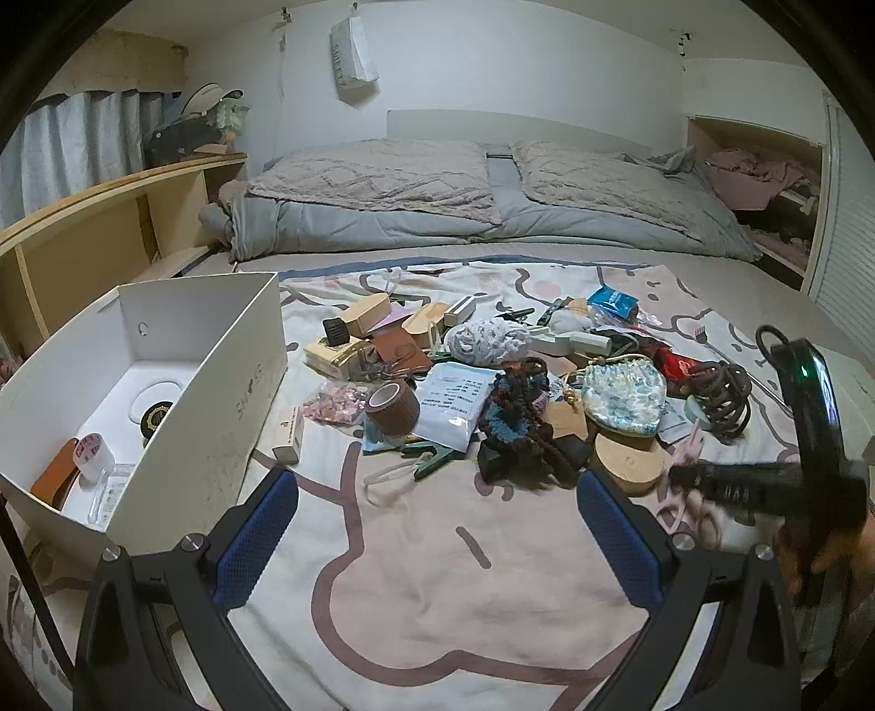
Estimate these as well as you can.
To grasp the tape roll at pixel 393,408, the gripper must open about 39 mm.
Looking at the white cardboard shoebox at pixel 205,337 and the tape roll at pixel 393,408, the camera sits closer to the tape roll.
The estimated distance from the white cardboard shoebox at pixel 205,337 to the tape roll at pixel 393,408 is 269 mm.
